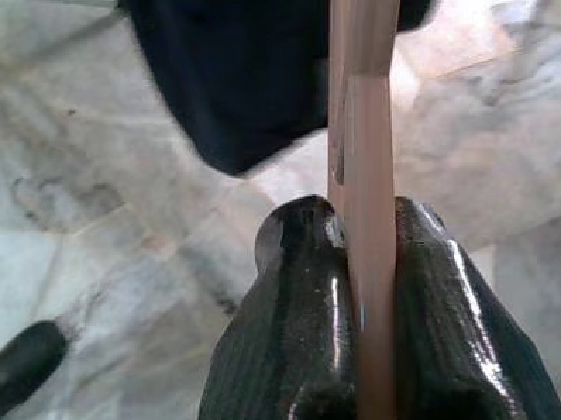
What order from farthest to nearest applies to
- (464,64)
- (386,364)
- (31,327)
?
(464,64) > (31,327) > (386,364)

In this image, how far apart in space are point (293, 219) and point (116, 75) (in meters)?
0.889

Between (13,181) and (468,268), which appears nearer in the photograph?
(468,268)

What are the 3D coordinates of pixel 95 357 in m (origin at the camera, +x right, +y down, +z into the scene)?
(-0.234, 0.187, 0.737)

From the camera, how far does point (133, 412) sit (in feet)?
2.338

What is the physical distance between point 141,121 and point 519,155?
58.5 cm

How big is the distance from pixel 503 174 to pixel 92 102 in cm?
64.0

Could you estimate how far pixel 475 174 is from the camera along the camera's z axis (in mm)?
867

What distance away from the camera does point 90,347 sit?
2.434ft

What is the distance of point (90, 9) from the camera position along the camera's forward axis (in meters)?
0.955

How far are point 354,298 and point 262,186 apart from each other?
0.765 metres

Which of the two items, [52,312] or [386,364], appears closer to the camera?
[386,364]

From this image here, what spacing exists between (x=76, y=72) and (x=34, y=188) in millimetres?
202

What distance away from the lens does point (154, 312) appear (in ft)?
2.494

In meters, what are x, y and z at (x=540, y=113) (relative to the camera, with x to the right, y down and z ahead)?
(0.424, -0.157, 0.913)

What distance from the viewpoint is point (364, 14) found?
0.075 meters

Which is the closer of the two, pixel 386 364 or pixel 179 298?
pixel 386 364

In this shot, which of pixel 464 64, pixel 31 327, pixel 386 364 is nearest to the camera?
pixel 386 364

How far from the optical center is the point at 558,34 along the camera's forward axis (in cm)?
97.9

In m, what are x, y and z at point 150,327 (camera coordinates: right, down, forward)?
(-0.169, 0.153, 0.752)

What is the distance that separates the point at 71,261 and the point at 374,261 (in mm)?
775

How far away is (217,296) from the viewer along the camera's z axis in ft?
2.523

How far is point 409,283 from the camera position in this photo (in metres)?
0.066
